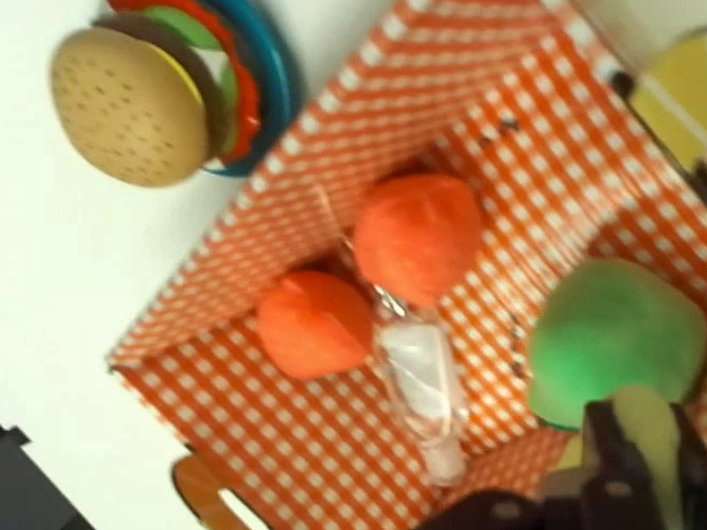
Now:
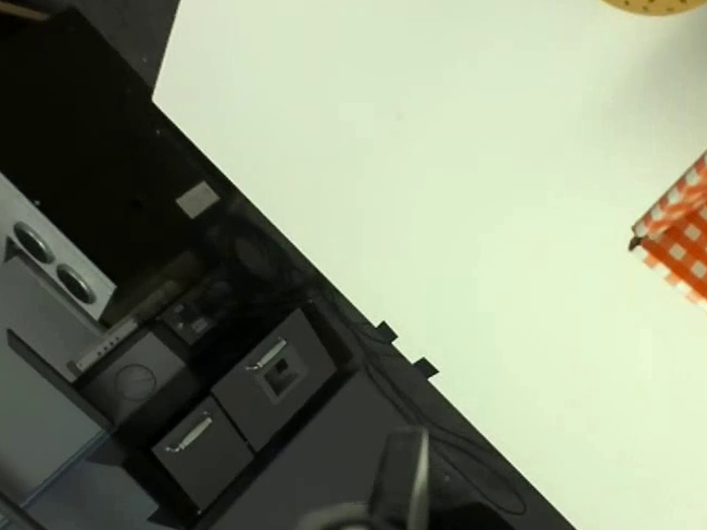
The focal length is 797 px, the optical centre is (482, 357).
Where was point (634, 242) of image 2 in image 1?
[112, 368]
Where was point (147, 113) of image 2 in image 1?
out of view
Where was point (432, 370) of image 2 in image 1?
[24, 439]
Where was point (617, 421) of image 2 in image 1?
hidden
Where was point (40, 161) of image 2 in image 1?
out of view
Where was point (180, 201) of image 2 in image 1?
out of view
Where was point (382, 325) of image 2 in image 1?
out of view
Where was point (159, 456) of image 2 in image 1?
out of view
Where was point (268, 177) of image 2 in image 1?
out of view
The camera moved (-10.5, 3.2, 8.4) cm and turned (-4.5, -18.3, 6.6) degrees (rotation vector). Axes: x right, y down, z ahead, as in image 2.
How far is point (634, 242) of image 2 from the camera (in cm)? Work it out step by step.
Match in image 1: (112, 368)
Lens distortion: small
With the camera's turn undone = (112, 368) rotated by (4.5, 18.3, -6.6) degrees = (389, 332)
Parallax in x = 389 - 634 = -245 px
Pixels from centre = 389 - 482 = -93 px
Depth = (focal length * move right - pixels from centre * move ahead) / parallax = (797 * (-10.5) - (-93) * 8.4) / (-245) = (-8368.5 - (-781.2)) / (-245) = -7587.3 / (-245) = 31.0 cm
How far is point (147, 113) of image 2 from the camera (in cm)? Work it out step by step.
Match in image 1: out of view, so can't triangulate
Depth ≈ 236.5 cm
